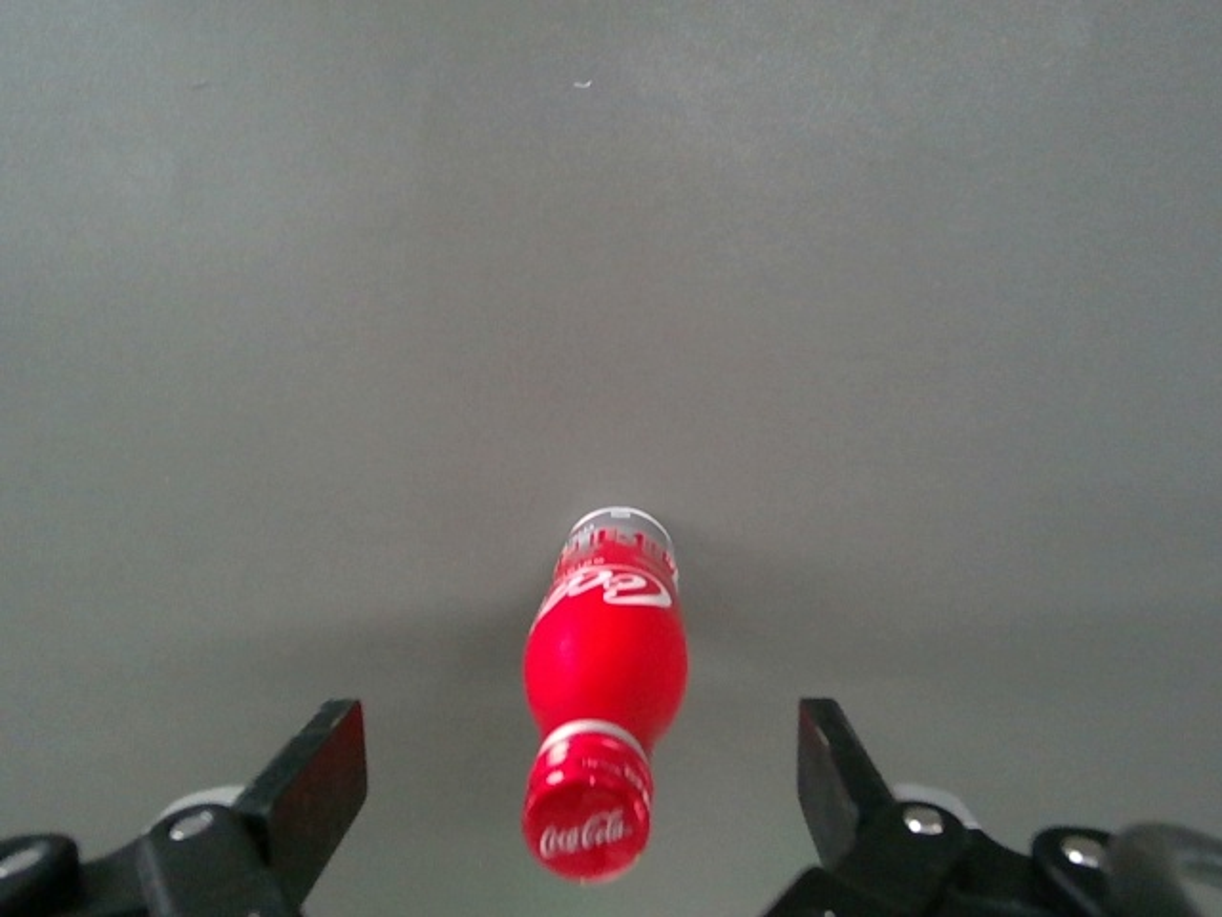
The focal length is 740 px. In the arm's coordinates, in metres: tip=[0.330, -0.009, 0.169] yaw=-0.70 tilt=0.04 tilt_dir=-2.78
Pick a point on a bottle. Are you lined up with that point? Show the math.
Bottle: pixel (606, 660)
Going straight down, the gripper lands at: (594, 587)
Gap right in the picture ~ 0.004 m
Gap up in the picture ~ -0.011 m
Picture right, in the arm's axes = (cos(yaw), sin(yaw)) = (cos(-0.70), sin(-0.70)) = (0.765, -0.644)
Picture up, in the arm's axes = (-sin(yaw), cos(yaw)) = (0.644, 0.765)
Move = gap right * picture right + gap up * picture up = 0.004 * (0.765, -0.644) + (-0.011) * (0.644, 0.765) = (-0.004, -0.011) m
Goal = tip + move = (0.330, -0.009) + (-0.004, -0.011) = (0.326, -0.020) m
Length of the move = sqrt((-0.004)**2 + (-0.011)**2) = 0.012 m
Lined up (within 0.02 m)? 0.012 < 0.02, so yes
